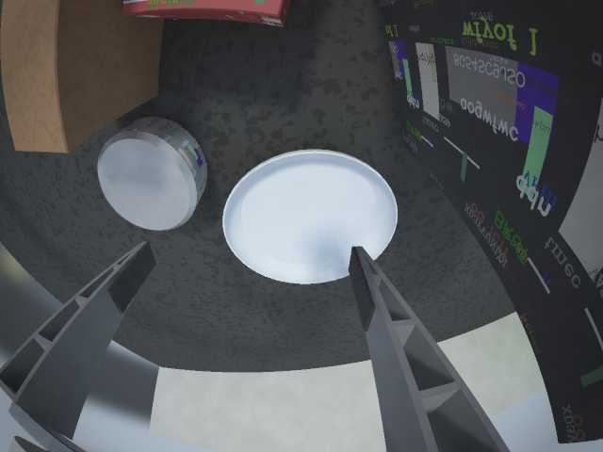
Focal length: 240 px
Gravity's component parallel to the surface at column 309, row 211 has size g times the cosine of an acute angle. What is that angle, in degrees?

90 degrees

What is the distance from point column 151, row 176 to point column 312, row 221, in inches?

5.2 inches

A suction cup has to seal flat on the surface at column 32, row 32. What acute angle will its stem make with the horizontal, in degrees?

90 degrees

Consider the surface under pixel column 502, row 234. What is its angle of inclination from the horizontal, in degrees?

90 degrees

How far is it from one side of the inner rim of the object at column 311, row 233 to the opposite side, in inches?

5.5 inches

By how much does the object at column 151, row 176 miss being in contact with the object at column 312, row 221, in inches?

0.8 inches

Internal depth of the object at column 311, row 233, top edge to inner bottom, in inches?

0.6 inches

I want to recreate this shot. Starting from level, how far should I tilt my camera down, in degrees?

48 degrees

